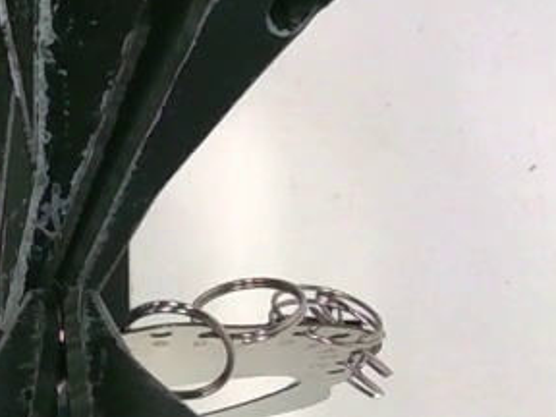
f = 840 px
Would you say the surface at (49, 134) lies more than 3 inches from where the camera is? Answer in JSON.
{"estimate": true}
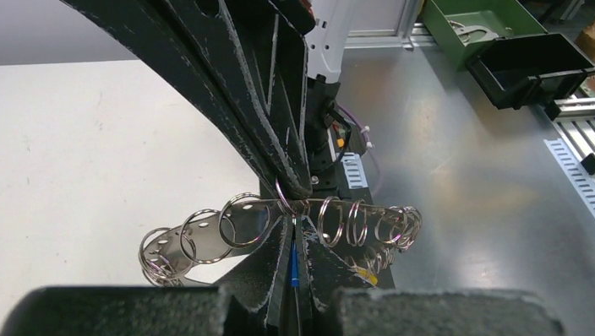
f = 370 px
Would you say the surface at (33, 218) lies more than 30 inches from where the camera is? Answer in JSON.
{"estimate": false}
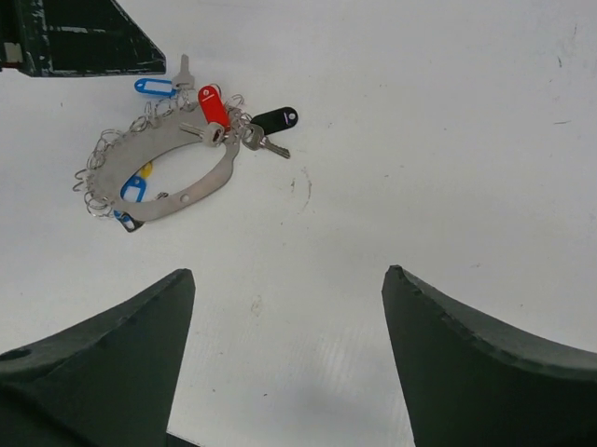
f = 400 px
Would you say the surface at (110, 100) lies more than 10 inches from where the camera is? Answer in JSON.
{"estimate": true}
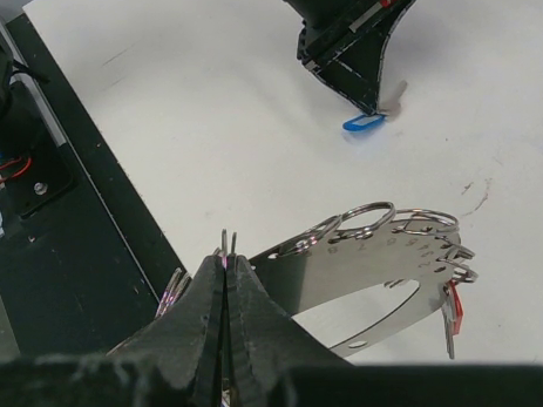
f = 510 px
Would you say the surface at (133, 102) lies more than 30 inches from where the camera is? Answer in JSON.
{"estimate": false}
